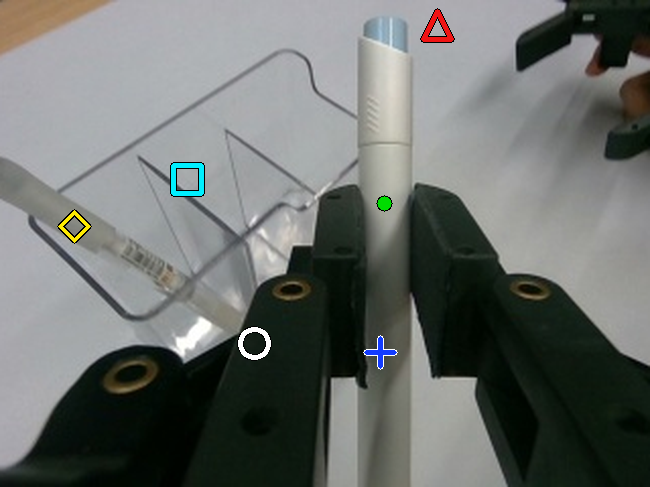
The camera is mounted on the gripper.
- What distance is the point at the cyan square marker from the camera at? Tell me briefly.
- Maybe 0.206 m.
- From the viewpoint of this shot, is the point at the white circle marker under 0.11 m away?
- Yes
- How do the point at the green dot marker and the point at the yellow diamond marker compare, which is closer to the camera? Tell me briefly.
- The point at the green dot marker is closest.
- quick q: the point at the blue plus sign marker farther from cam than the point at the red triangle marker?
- No
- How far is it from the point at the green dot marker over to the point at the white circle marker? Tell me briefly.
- Straight line: 0.042 m.
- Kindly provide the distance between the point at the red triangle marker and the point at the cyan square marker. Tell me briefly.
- ~0.304 m
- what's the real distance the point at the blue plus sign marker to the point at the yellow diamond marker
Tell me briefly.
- About 0.118 m.
